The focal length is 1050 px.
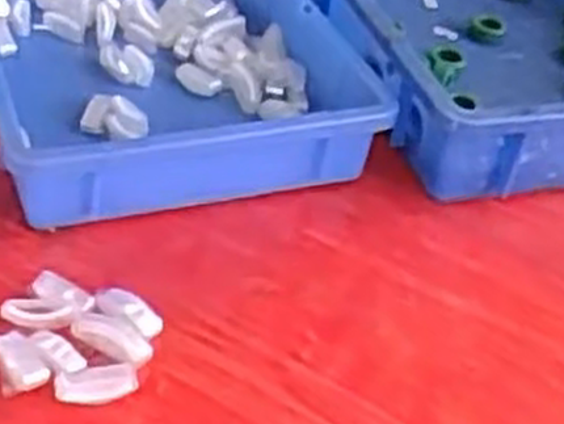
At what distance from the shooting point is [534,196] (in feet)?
2.302

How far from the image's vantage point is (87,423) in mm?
515

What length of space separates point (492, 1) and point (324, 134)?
13.13 inches

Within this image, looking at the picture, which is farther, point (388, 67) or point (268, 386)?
point (388, 67)

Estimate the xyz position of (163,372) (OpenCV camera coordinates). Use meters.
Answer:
(-0.061, 0.081, 0.546)

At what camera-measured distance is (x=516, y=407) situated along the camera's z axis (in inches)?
21.88

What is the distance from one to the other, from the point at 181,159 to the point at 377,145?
0.510 ft

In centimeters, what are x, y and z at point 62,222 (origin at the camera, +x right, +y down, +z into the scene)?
(-12.7, 0.6, 60.9)

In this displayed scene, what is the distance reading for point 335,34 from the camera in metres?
0.734

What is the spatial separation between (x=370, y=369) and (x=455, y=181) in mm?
170

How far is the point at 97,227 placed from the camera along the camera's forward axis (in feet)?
2.025

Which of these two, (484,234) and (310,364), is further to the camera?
(484,234)

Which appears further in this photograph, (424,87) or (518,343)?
(424,87)

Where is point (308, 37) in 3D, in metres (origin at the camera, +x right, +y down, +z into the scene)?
(0.019, -0.124, 0.743)

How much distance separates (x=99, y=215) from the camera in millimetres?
609

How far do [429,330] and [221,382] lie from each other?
12.4 cm

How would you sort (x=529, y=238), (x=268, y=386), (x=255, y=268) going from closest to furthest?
(x=268, y=386) < (x=255, y=268) < (x=529, y=238)

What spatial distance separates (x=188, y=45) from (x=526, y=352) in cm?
33.2

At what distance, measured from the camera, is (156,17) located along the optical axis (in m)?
0.788

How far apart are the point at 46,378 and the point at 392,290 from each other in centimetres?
20.6

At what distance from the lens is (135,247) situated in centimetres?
60.9

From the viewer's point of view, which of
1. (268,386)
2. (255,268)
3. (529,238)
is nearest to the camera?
(268,386)

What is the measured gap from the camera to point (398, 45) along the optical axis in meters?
0.680
